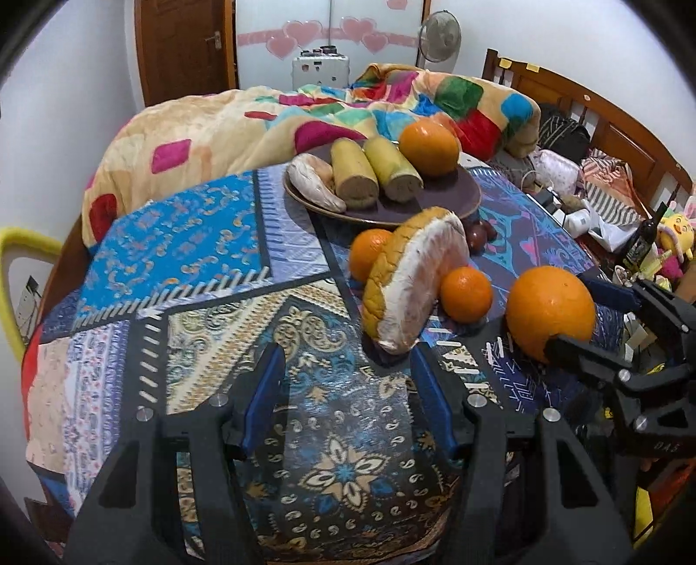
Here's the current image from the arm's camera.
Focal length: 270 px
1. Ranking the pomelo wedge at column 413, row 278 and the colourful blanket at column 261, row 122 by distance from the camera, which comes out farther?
The colourful blanket.
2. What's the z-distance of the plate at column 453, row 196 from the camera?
24.2 cm.
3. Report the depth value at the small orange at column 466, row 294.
14.1 cm.
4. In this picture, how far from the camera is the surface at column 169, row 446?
5.7 cm.
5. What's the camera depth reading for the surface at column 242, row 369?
13.3 cm.
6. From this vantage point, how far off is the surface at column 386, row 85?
83.0 cm.
